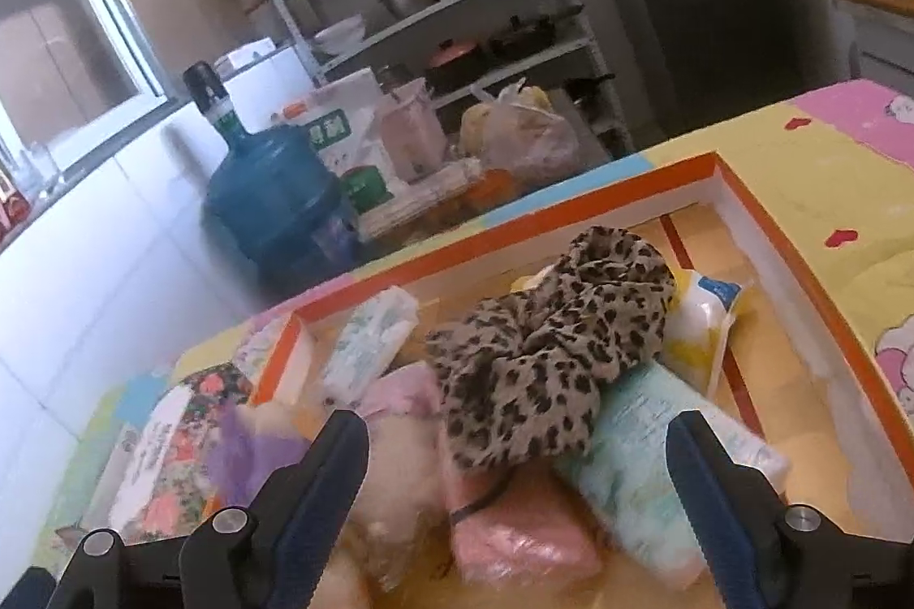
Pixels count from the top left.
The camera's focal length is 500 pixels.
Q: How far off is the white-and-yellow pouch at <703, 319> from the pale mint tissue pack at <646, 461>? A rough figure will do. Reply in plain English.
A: Close to 62 millimetres.
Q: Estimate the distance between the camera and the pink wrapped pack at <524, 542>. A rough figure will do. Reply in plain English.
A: Its depth is about 140 millimetres.
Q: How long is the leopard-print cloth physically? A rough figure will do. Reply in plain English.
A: Somewhere around 101 millimetres.
